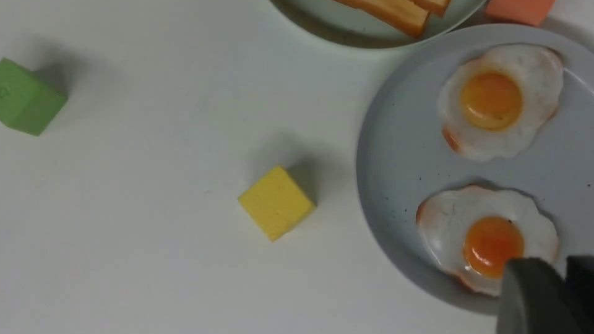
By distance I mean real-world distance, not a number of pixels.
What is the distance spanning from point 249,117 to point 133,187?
0.09 m

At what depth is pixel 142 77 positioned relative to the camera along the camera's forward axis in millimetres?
409

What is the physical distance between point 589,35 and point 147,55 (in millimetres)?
311

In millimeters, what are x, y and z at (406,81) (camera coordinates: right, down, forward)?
(75, -59, 380)

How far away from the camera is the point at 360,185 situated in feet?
1.19

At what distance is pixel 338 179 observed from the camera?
1.263 ft

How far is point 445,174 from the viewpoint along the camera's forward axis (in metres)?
0.37

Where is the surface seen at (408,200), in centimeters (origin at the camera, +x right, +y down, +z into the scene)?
(7.5, 2.2, 37.5)

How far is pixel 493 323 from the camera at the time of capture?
0.36 m

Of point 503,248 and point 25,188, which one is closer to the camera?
point 503,248

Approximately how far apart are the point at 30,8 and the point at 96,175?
0.14 metres

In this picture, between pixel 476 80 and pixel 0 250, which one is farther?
pixel 0 250

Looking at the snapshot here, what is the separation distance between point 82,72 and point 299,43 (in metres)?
0.16

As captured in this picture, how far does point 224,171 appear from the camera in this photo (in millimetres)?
394

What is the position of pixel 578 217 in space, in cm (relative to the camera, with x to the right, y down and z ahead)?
(18.5, 3.3, 36.0)

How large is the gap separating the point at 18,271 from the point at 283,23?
253mm

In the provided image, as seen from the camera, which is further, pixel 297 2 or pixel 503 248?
pixel 297 2

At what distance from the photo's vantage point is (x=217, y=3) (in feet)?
1.34

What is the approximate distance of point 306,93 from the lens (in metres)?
0.40

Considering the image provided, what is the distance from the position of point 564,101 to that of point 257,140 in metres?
0.21

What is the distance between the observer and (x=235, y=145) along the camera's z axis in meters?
0.40
